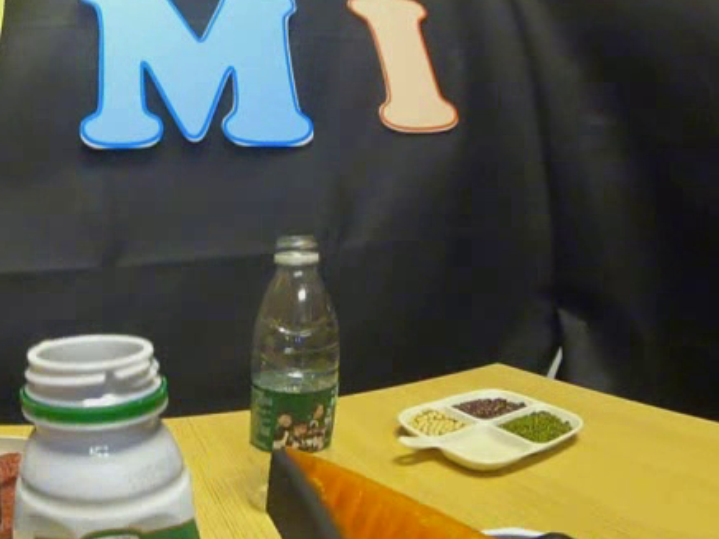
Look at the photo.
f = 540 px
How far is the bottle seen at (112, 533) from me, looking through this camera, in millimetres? 106 millimetres
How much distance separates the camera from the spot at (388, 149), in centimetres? 93.3 centimetres
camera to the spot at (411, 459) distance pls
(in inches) 18.1 inches
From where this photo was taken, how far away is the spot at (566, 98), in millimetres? 1082 millimetres
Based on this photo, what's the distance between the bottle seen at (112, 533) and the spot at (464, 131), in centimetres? 107.1 centimetres
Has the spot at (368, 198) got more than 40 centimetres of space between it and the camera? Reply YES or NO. YES
